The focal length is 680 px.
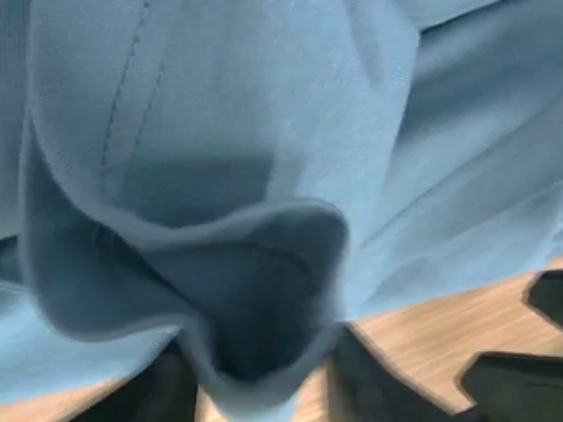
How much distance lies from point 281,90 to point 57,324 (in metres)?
0.058

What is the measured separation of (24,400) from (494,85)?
0.163m

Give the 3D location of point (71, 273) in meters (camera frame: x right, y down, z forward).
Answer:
(-0.038, 0.011, 0.122)

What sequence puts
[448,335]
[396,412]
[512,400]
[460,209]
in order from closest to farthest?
[396,412] → [512,400] → [460,209] → [448,335]

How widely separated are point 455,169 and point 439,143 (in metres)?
0.014

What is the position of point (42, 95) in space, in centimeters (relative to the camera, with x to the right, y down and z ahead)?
(-3.5, -1.7, 9.9)

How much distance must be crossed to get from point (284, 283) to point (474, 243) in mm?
153

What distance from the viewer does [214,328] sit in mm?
123

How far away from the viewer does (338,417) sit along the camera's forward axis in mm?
96

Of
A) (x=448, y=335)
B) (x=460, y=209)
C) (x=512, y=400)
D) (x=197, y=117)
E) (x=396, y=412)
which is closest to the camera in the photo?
(x=396, y=412)

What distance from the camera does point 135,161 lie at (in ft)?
0.361

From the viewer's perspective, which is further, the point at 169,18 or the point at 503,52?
the point at 503,52

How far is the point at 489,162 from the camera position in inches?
7.75

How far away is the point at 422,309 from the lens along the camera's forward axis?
0.285m

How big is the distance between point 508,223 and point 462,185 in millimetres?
69

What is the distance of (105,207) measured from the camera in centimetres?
10.9

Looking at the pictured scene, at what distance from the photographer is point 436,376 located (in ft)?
1.090

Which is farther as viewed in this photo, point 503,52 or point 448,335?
point 448,335

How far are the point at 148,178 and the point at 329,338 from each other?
44mm

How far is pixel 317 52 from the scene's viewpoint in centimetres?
11.4

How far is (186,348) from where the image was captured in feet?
0.391

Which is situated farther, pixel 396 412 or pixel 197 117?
pixel 197 117

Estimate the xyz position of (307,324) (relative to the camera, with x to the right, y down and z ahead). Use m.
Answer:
(0.005, 0.020, 0.120)
